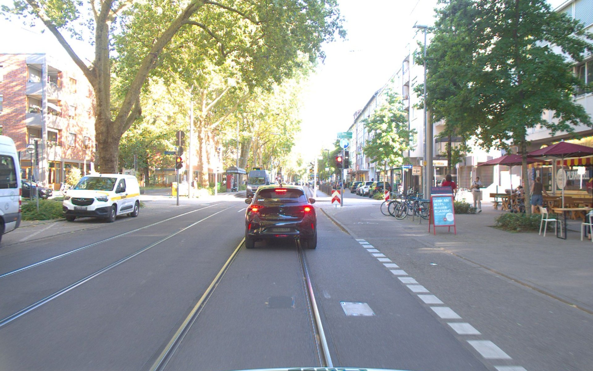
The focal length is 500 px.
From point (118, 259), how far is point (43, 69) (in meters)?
48.3

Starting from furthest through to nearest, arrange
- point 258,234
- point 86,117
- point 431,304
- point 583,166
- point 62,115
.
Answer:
point 86,117 > point 62,115 > point 583,166 > point 258,234 > point 431,304

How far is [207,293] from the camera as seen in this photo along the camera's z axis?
7.03 metres

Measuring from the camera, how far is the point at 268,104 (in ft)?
174

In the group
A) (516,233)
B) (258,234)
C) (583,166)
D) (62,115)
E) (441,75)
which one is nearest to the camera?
(258,234)

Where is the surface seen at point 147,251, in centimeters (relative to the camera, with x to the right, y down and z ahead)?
(-339, 145, 1097)

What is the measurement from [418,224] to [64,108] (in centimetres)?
4867

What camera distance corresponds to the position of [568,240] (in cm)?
1286

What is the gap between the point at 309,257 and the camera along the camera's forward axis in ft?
34.2

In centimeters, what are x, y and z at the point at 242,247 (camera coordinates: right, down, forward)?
(-143, 150, 1220)

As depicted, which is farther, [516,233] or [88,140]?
[88,140]

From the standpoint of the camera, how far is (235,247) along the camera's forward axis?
39.0ft

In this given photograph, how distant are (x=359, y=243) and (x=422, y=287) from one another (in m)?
5.23

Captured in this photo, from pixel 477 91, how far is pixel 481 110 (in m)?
1.63

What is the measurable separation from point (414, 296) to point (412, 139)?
4121 centimetres

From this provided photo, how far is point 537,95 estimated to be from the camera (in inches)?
601

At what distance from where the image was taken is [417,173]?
49.1 metres

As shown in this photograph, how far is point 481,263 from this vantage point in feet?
32.6

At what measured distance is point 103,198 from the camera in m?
18.8

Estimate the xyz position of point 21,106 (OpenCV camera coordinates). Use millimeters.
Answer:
(-28601, -7382, 50990)

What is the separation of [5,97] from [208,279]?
52810 mm

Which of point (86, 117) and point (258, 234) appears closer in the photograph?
point (258, 234)

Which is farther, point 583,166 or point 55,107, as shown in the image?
point 55,107
